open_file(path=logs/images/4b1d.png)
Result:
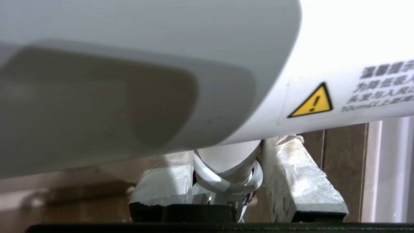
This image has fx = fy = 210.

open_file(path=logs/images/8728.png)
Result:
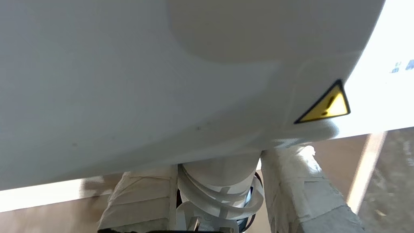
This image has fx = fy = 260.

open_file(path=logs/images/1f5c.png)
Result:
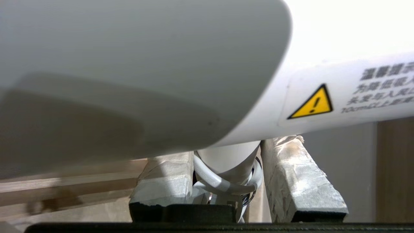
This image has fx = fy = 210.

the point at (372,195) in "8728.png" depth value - 329 mm.
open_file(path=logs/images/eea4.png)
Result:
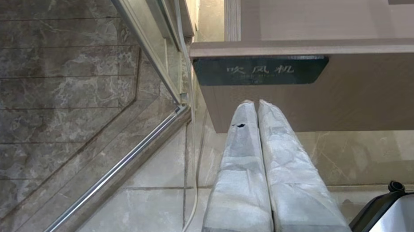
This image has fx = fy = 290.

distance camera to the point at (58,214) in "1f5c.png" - 359 mm.
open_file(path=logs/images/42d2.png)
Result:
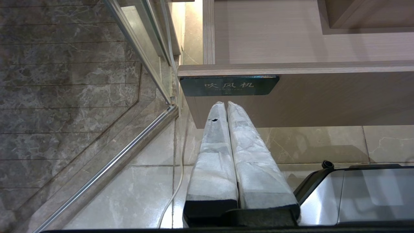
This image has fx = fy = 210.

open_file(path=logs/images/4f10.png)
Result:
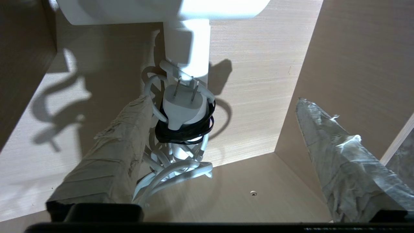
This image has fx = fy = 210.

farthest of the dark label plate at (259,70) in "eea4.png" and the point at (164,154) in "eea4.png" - The point at (164,154) in "eea4.png".
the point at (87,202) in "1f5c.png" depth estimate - 385 mm.
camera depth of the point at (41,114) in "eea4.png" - 633 mm.
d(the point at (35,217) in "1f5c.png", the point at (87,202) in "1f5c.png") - 75 mm.
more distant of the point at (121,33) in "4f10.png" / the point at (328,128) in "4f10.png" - The point at (121,33) in "4f10.png".
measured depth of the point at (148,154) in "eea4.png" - 598 mm.
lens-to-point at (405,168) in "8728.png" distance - 286 mm.
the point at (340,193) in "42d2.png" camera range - 362 mm.
